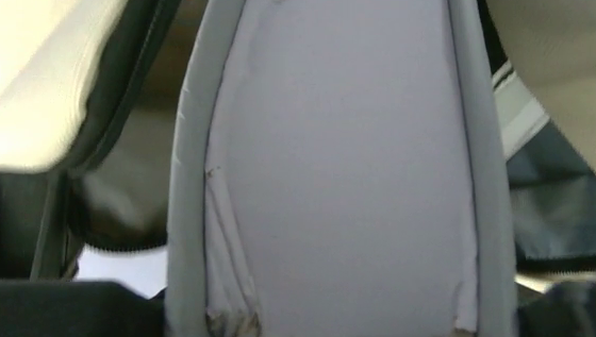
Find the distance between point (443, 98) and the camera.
9.2 cm.
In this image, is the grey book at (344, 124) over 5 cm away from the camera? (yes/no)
Yes.
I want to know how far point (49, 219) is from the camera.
19.1 cm.
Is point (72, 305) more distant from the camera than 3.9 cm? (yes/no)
Yes.
